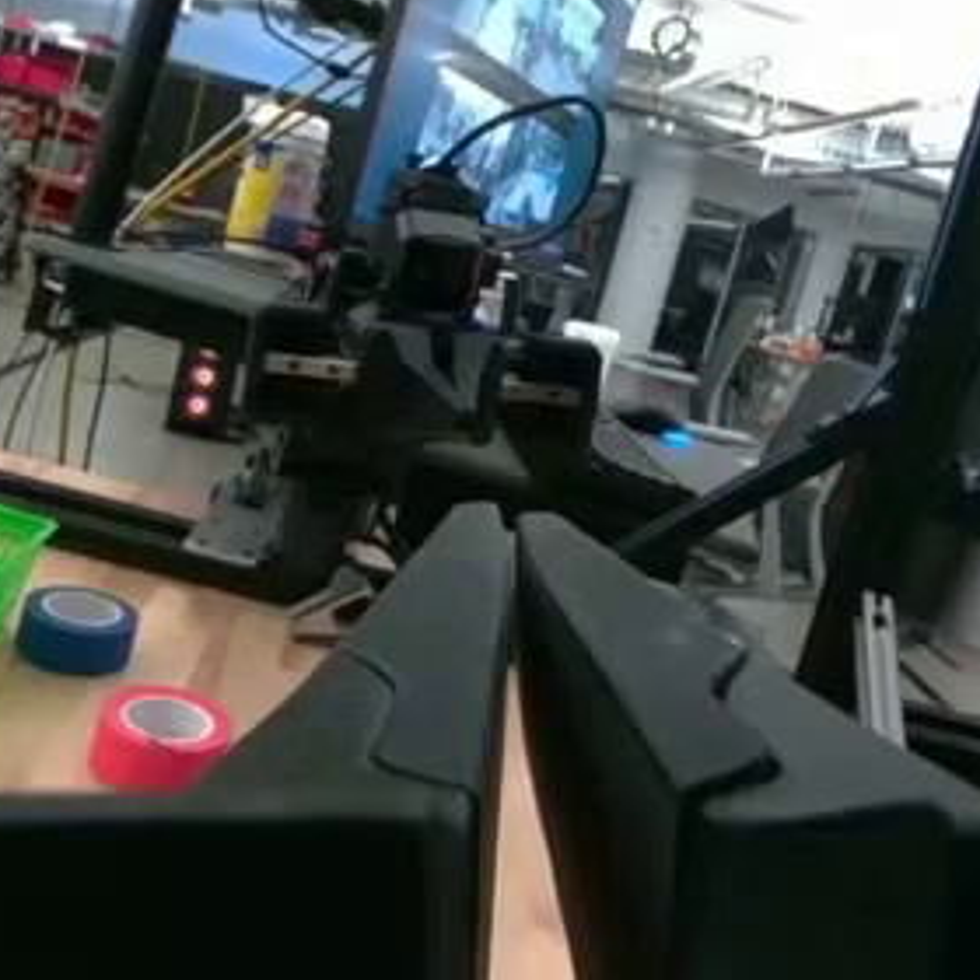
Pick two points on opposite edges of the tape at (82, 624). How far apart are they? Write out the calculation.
Real size ≈ 6.0 cm
Edge pixels: (19, 631), (134, 631)
Size in the image = 134 - 19 = 115 px
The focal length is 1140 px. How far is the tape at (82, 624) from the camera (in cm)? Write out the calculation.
Distance from the camera = focal length × real size / size in the image = 1140 × 6.0 / 115 = 59.5 cm
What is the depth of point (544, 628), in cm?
8.9
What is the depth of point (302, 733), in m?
0.064
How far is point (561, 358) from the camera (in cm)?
62.3
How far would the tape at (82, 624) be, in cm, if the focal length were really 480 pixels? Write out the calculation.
Distance from the camera = focal length × real size / size in the image = 480 × 6.0 / 115 = 25.0 cm
